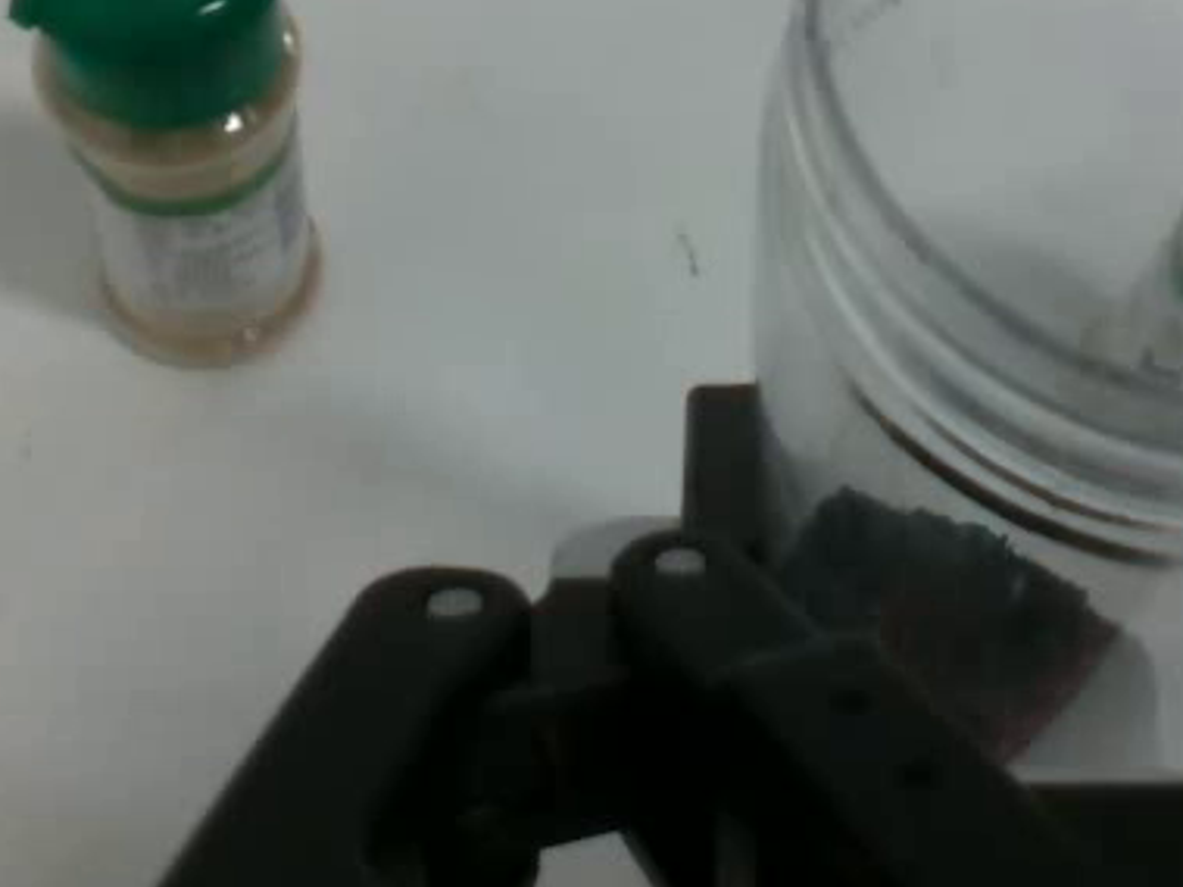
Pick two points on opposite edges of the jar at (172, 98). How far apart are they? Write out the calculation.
Physical size ≈ 3.5 cm
Edges: (55, 117), (298, 78)
Apparent size = √((298 - 55)² + (117 - 78)²) = 246 px
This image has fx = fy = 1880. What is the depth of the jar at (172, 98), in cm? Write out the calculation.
Depth = focal length · physical size / apparent size = 1880 · 3.5 / 246 = 26.7 cm
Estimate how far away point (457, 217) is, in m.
0.361
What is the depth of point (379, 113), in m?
0.369
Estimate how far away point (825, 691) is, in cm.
11.8
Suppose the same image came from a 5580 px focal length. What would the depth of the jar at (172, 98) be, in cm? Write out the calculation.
Depth = focal length · physical size / apparent size = 5580 · 3.5 / 246 = 79.4 cm
